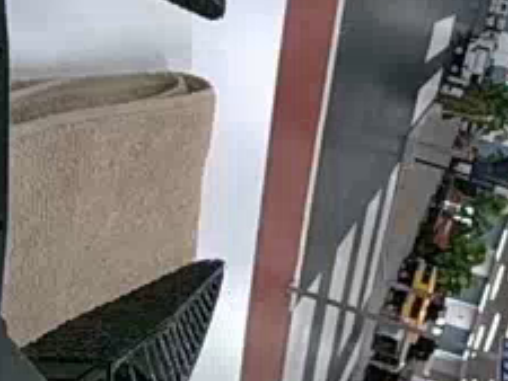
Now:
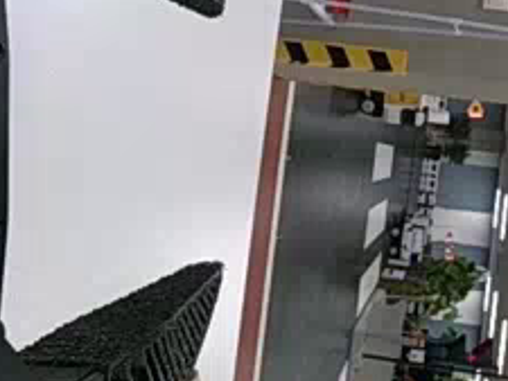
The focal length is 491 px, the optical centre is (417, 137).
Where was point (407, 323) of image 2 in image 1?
[458, 139]
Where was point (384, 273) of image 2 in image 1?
[443, 89]
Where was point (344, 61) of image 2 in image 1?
out of view
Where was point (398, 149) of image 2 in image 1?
out of view
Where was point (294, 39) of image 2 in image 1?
out of view
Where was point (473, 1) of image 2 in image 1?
out of view
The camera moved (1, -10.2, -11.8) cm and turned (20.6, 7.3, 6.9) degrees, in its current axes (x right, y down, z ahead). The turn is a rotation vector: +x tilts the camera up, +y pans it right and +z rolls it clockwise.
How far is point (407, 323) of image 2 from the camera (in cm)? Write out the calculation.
Same point in image 1: (458, 139)
Lens distortion: small
Corrected for the turn = (458, 139) rotated by (-20.6, -7.3, -6.9) degrees = (407, 322)
Parallax in y = 322 - 323 = -1 px, too small to triangulate
Depth ~ 920.4 cm
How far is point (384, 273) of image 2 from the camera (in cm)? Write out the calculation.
Same point in image 1: (443, 89)
Lens distortion: small
Corrected for the turn = (443, 89) rotated by (-20.6, -7.3, -6.9) degrees = (384, 270)
Parallax in y = 270 - 273 = -3 px, too small to triangulate
Depth ~ 895.1 cm
